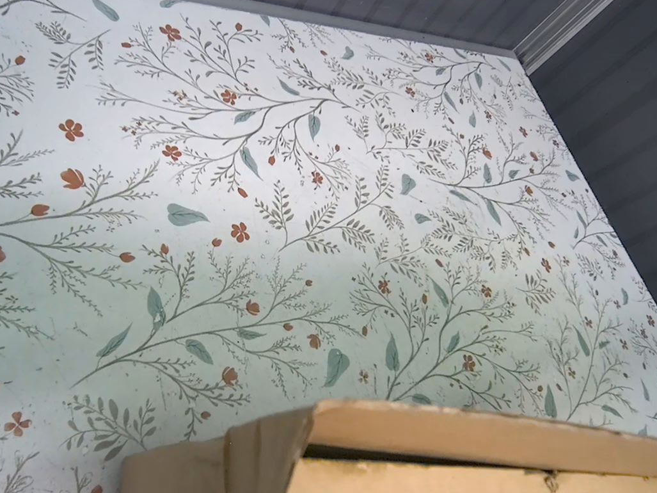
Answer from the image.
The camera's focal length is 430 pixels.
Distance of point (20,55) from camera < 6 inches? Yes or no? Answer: no
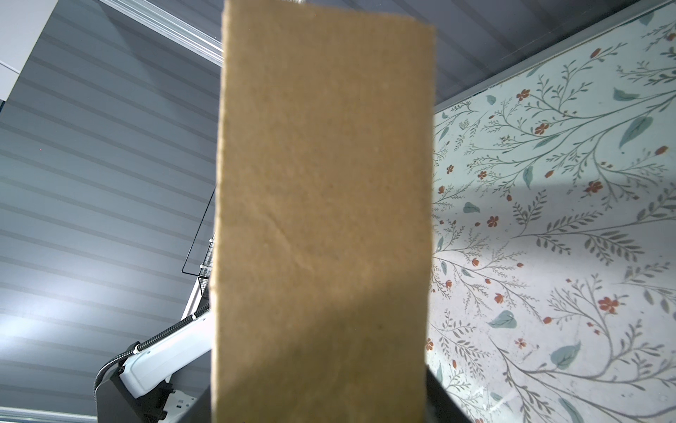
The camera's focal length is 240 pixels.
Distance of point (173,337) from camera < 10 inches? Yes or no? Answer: no
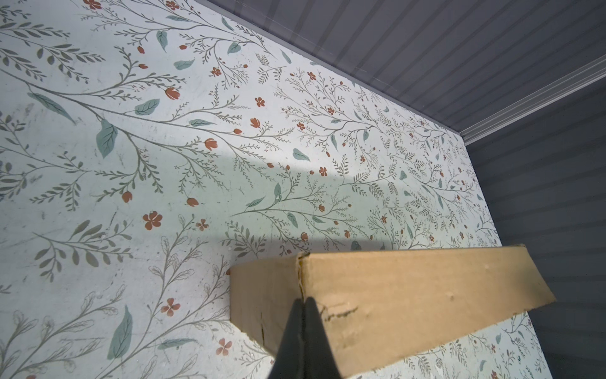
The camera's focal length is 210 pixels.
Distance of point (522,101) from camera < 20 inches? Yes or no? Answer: no
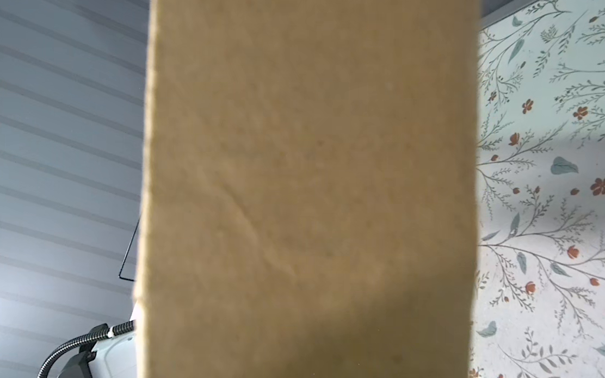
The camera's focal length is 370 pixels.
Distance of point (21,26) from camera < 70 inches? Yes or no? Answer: yes
